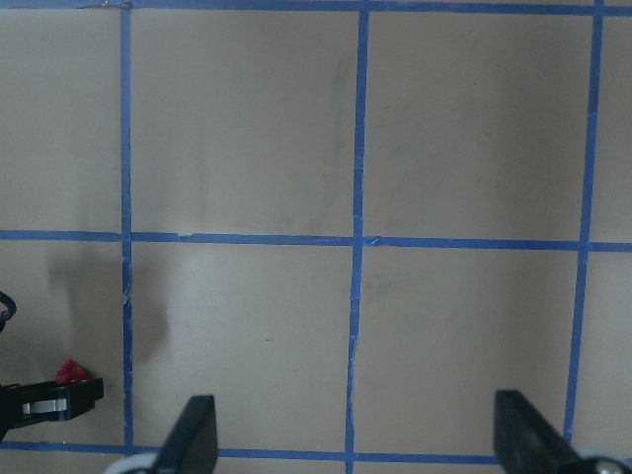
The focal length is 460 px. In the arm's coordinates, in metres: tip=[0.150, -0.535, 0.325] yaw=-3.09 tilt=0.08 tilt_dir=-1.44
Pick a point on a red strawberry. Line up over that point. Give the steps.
Red strawberry: at (71, 372)
Where the gripper would land: (334, 285)
Offset right in the image ≈ -0.276 m
Offset up in the image ≈ -0.083 m
Image right, in the arm's axes = (cos(yaw), sin(yaw)) = (cos(-3.09), sin(-3.09)) = (-0.999, -0.052)
Image up, in the arm's axes = (-sin(yaw), cos(yaw)) = (0.052, -0.999)
Move = offset right × image right + offset up × image up = -0.276 × (-0.999, -0.052) + (-0.083) × (0.052, -0.999) = (0.271, 0.097) m
Target = tip + move = (0.150, -0.535) + (0.271, 0.097) = (0.421, -0.438) m
Length of the move = √(0.271² + 0.097²) = 0.288 m
Lined up to begin with (within 0.02 m)? 0.288 ≥ 0.02, so no
